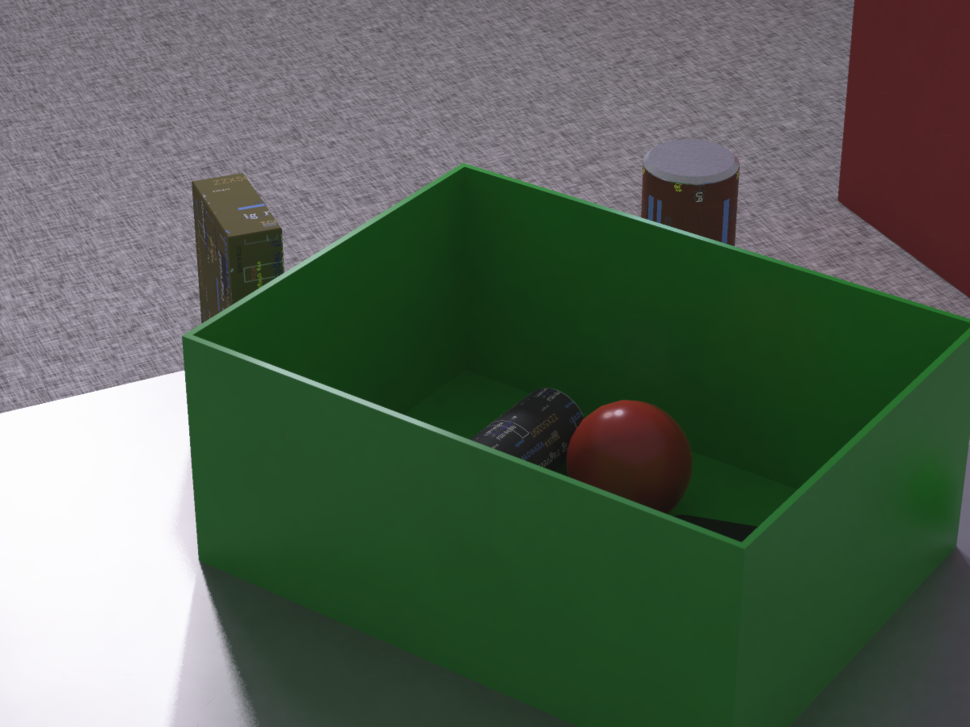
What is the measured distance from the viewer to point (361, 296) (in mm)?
1629

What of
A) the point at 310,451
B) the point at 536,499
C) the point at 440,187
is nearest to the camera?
the point at 536,499

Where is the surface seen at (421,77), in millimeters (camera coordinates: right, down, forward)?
(-117, -526, 4393)

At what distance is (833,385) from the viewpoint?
1580 millimetres

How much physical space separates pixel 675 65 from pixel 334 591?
10.017 feet

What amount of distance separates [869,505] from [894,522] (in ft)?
0.171

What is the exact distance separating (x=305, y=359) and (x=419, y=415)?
148mm

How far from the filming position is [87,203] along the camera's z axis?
395.2 cm

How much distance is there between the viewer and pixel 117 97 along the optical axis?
431.6cm

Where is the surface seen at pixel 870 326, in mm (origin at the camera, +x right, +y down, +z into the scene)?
(249, -24, 1542)

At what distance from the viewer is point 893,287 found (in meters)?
3.701

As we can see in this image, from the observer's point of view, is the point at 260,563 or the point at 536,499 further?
the point at 260,563

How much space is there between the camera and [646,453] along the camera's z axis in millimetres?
1548

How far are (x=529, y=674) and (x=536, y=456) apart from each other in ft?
0.698

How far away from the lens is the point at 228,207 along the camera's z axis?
1.646 m

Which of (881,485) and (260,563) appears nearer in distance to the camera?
(881,485)

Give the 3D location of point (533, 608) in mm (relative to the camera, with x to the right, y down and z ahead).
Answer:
(29, 144, 1401)

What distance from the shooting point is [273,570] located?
5.014 feet

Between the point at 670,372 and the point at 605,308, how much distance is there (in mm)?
64

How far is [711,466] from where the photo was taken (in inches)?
65.38

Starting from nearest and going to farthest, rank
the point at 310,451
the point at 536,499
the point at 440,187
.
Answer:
the point at 536,499, the point at 310,451, the point at 440,187

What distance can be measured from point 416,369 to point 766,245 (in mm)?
2174
